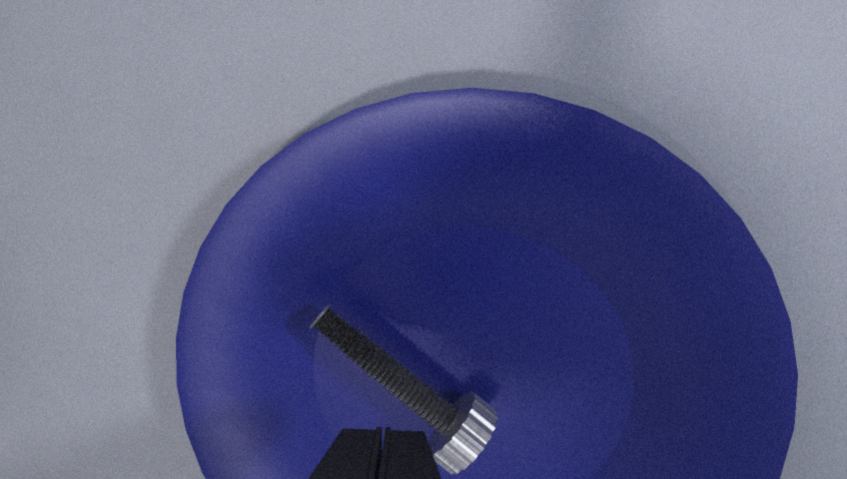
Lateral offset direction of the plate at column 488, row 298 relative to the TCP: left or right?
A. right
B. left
A
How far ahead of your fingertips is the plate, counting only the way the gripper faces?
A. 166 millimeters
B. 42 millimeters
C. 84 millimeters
B
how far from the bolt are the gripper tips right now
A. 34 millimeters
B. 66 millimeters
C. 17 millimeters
A
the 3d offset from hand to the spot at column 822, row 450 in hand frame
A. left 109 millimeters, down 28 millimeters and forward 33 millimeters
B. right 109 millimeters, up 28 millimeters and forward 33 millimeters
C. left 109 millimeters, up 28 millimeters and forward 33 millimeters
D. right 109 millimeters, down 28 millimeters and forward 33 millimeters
D
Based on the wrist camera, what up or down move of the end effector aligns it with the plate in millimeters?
Up 10 millimeters
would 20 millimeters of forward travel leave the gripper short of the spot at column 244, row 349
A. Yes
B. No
A
